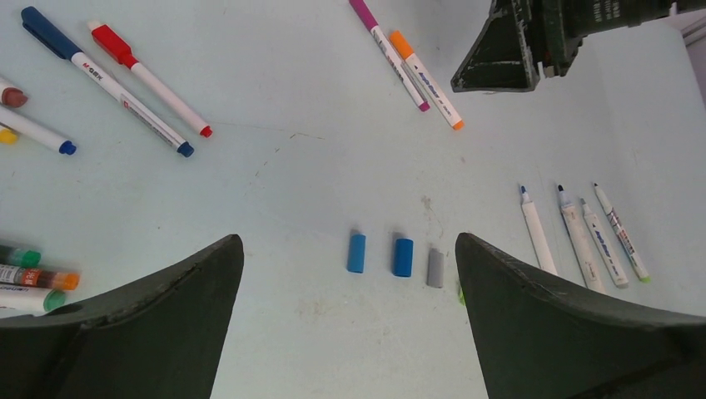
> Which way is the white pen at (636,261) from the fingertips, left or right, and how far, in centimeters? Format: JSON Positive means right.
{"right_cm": 34.3}
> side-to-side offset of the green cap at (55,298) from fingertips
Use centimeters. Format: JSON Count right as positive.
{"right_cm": -17.4}
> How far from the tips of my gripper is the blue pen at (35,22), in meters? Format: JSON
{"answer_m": 0.270}
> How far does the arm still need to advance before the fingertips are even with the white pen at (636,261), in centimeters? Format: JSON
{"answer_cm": 13.2}
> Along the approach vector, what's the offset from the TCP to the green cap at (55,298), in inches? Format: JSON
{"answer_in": 0.3}
